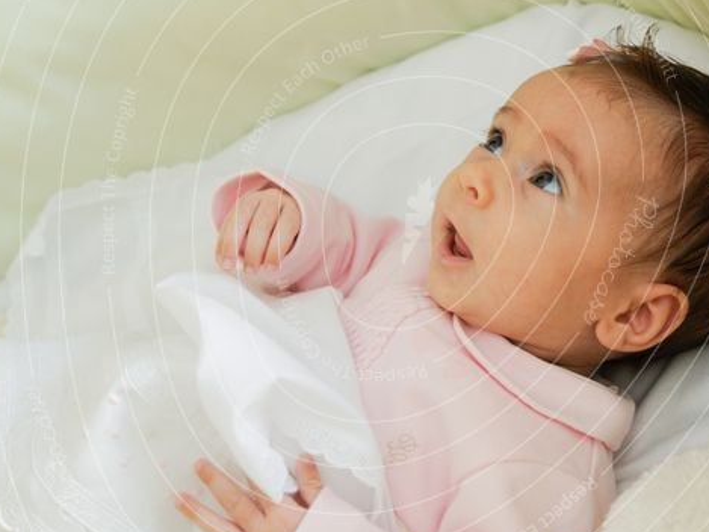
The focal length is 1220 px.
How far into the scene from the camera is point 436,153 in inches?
26.5

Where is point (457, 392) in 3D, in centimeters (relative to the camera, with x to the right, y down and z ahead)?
(5, 6, 58)

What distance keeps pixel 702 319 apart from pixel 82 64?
0.35m

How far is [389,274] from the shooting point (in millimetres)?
624

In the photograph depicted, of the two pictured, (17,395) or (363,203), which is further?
(363,203)

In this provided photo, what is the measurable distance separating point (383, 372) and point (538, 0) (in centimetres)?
25

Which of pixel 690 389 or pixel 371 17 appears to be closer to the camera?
pixel 690 389

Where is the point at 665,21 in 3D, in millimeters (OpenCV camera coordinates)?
(171, -134, 660)

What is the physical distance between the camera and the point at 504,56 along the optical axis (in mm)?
688

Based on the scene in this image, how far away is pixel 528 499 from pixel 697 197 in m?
0.16

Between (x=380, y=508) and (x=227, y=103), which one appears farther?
(x=227, y=103)

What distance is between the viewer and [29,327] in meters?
0.62

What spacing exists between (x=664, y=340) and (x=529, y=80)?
0.48ft

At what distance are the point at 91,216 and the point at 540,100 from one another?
249 mm

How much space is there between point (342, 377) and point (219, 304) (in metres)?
0.07

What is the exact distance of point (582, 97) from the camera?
0.57 m

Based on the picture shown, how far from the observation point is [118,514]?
544 mm

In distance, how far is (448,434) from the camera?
0.57 m

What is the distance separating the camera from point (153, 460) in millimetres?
556

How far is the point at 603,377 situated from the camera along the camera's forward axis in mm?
611

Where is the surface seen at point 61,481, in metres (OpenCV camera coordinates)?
(-0.13, 0.10, 0.55)
